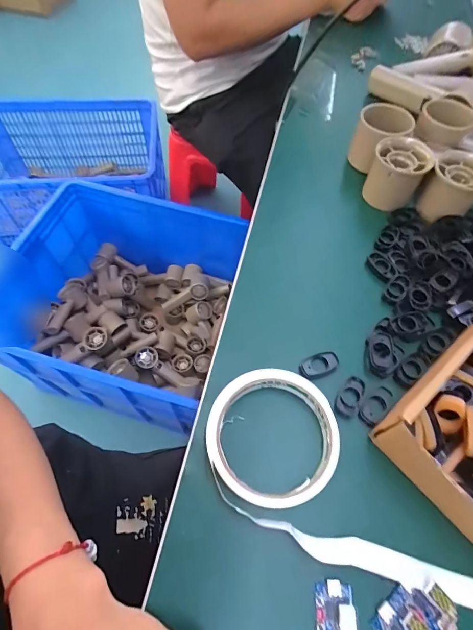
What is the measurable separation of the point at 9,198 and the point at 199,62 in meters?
0.65

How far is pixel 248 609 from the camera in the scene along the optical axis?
21.9 cm

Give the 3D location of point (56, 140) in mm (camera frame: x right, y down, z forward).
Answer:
(-591, -576, 1150)

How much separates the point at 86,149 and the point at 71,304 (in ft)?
2.15

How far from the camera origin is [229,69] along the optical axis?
2.276 ft

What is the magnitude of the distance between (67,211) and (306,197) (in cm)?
73.2

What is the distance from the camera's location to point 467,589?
21.4 centimetres

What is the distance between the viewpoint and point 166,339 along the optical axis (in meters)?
1.00

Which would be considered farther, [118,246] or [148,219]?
[118,246]

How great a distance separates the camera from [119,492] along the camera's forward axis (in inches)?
15.10

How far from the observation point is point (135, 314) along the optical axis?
1010mm

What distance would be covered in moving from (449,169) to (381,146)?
0.07 meters

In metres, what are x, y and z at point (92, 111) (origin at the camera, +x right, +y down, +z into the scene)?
(-0.452, -0.637, 1.093)

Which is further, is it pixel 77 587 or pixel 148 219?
pixel 148 219

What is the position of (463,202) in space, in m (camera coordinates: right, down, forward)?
(0.229, -0.113, 0.351)

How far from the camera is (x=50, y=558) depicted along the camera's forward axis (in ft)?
0.70

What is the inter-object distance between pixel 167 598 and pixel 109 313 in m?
0.79

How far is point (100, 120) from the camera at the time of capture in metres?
1.12

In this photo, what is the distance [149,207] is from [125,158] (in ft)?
1.59

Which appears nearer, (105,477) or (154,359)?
(105,477)

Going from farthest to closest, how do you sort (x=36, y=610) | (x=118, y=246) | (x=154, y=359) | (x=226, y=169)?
1. (x=118, y=246)
2. (x=154, y=359)
3. (x=226, y=169)
4. (x=36, y=610)

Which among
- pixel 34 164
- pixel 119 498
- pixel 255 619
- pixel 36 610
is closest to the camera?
pixel 36 610

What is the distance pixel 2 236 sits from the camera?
1.08 meters
